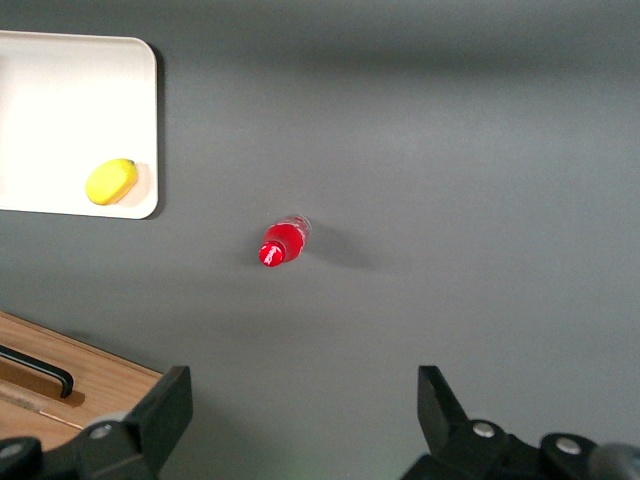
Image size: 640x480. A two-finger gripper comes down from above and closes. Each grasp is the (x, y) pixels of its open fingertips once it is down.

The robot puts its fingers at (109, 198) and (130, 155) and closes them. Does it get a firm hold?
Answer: No

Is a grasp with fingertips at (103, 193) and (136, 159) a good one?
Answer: No

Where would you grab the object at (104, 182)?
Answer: [[103, 158], [129, 204]]

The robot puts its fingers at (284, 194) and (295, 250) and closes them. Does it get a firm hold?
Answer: No

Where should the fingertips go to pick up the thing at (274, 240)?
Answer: [[244, 244], [310, 247]]

